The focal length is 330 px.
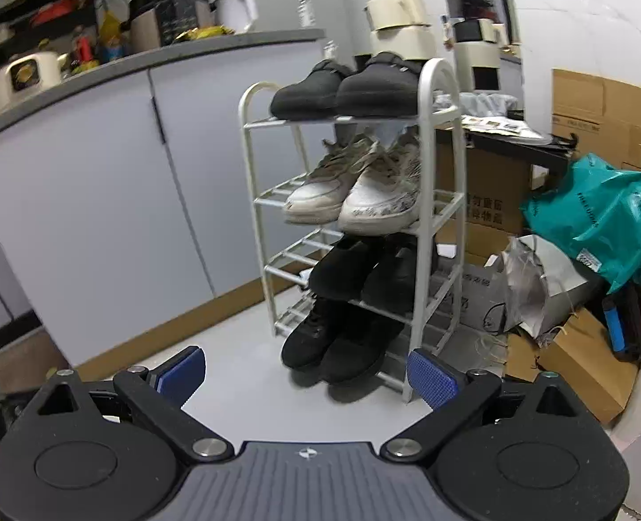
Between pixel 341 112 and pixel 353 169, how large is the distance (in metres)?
0.123

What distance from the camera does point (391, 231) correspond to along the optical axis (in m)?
0.464

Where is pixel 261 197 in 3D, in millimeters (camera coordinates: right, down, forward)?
(-130, -142, 723)

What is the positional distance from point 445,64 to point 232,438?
0.794 m

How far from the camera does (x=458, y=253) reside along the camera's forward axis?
25.94 inches

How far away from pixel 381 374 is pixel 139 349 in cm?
65.6

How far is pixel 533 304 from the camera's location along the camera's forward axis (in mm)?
607

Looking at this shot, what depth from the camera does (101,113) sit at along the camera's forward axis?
55.4 centimetres

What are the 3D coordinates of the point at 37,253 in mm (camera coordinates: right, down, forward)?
(-655, -25, 557)

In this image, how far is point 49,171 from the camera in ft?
1.709

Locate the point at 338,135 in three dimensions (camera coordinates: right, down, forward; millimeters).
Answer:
(67, -446, 1120)

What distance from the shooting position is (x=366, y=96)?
0.400 metres

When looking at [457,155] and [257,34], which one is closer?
[457,155]

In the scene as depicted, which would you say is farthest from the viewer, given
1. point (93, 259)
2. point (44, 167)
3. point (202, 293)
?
point (202, 293)

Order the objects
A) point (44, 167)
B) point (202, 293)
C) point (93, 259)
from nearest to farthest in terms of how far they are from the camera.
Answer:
point (44, 167), point (93, 259), point (202, 293)

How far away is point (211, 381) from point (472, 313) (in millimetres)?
676

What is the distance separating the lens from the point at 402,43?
832 mm

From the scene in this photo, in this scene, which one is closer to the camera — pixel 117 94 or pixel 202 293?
pixel 117 94

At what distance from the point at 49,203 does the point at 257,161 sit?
0.541m

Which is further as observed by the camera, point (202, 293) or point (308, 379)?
point (202, 293)

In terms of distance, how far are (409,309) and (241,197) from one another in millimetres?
531

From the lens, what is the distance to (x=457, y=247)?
65.6 centimetres

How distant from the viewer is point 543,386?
7.2cm
